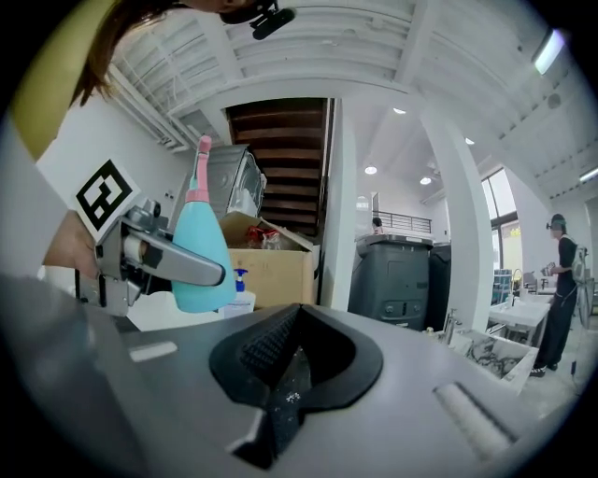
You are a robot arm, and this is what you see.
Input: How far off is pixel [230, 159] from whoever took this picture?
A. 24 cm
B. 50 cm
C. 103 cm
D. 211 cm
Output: C.
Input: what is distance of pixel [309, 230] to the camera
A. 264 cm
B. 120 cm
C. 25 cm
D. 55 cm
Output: A.
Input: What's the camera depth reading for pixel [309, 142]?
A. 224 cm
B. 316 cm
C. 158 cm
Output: C.
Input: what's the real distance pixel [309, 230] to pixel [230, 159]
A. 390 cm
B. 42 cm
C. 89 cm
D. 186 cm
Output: D.
